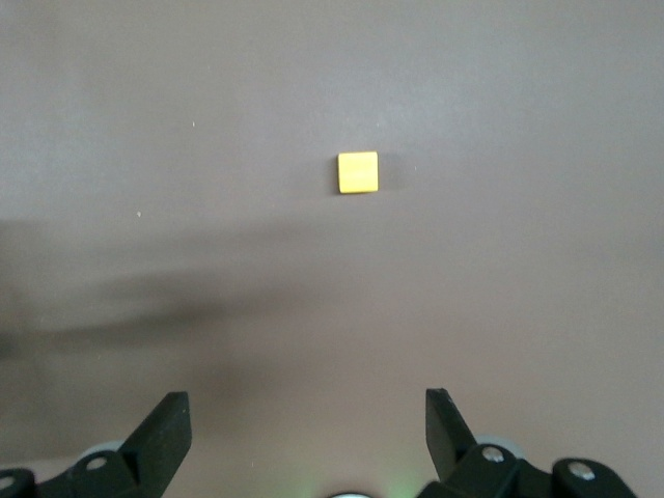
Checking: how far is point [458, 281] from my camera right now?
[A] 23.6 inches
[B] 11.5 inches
[A] 23.6 inches

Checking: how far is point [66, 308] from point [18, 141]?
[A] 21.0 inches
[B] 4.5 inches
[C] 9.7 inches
[C] 9.7 inches

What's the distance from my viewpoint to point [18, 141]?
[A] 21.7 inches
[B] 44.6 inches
[A] 21.7 inches

